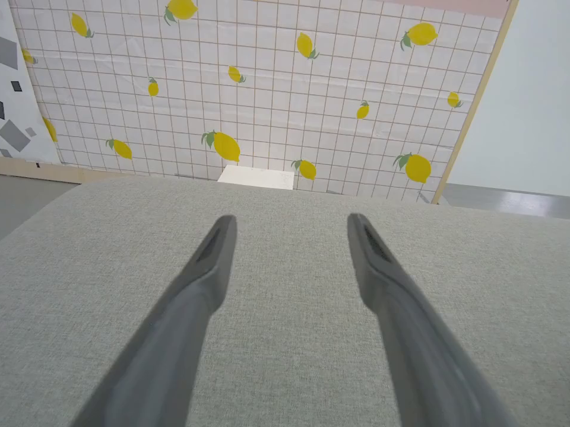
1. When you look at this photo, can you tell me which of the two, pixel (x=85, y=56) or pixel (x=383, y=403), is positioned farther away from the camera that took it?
pixel (x=85, y=56)
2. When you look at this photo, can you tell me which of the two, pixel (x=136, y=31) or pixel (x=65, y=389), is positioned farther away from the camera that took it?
pixel (x=136, y=31)
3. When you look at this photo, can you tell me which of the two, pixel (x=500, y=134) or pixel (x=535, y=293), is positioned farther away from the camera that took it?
pixel (x=500, y=134)
